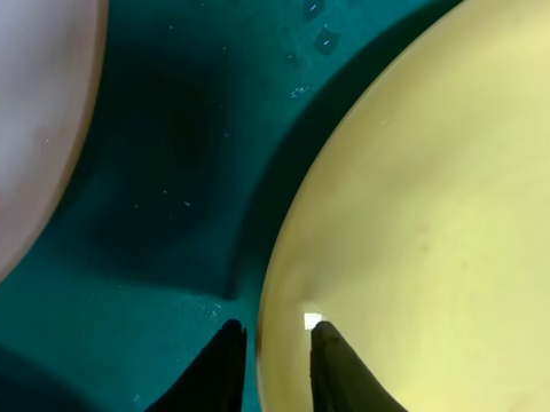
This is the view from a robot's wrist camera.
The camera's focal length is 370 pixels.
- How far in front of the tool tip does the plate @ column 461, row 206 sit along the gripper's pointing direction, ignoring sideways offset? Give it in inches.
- 0.7 in.
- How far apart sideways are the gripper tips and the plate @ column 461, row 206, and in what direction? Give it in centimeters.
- Roughly 5.0 cm right.
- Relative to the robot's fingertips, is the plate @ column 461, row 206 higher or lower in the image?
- The plate @ column 461, row 206 is higher in the image.
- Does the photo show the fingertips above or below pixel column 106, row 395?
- The fingertips appear above pixel column 106, row 395 in the photo.
